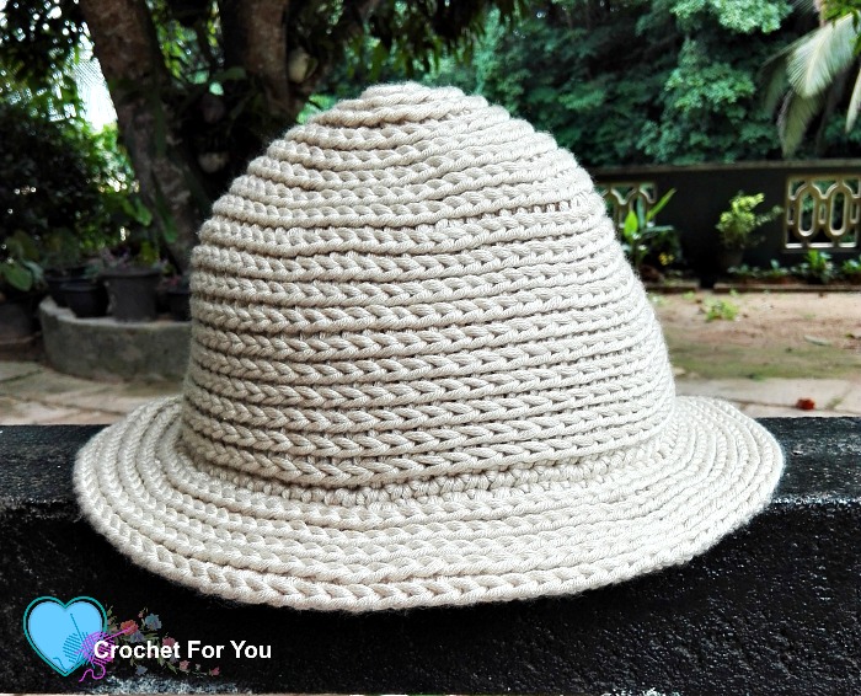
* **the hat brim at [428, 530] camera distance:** 49.5 centimeters
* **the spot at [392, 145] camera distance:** 51.3 centimeters
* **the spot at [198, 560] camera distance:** 49.8 centimeters
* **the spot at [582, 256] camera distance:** 51.4 centimeters
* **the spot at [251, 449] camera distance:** 51.6 centimeters
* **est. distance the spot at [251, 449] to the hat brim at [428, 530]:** 8.3 centimeters
